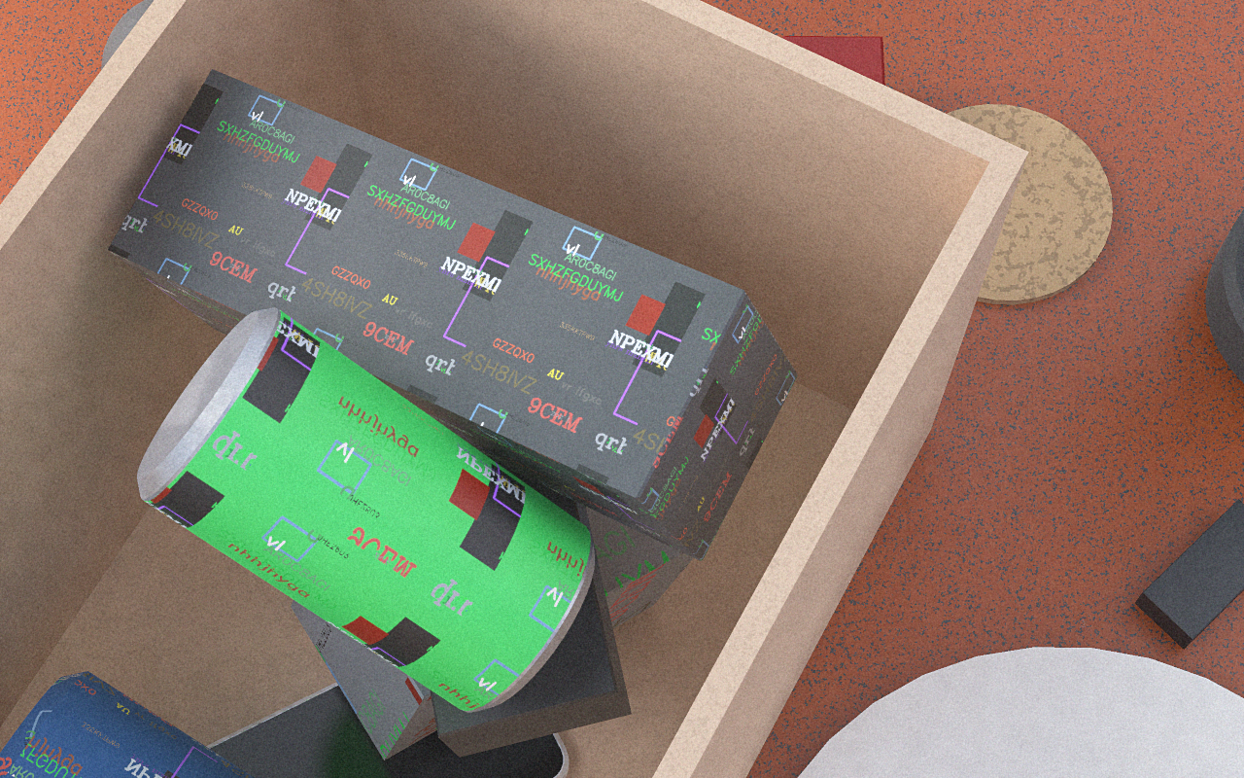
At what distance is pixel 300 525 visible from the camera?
1.916 feet

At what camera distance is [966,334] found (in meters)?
0.855

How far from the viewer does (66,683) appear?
70.3 cm

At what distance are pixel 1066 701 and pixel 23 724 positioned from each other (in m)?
0.370

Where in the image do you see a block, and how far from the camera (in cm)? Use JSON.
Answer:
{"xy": [1199, 581], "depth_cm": 79.9}

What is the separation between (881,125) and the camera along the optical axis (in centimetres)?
64.9

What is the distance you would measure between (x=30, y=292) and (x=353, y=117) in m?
0.207

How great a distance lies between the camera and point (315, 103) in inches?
31.06

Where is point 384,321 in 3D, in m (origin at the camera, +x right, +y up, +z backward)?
(-0.071, 0.020, -0.630)

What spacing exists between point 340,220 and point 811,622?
0.211 meters

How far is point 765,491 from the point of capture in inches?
32.50

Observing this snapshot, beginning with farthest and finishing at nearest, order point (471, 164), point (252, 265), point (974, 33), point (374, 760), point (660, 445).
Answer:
point (974, 33)
point (471, 164)
point (374, 760)
point (252, 265)
point (660, 445)

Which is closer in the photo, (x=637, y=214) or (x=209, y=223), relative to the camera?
(x=209, y=223)

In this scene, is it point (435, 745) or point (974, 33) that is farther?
point (974, 33)

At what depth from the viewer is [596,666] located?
65.6 cm

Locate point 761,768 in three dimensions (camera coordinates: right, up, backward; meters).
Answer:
(0.052, -0.140, -0.785)

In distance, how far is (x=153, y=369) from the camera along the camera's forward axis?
0.765 meters

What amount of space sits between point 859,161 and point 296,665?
0.958ft
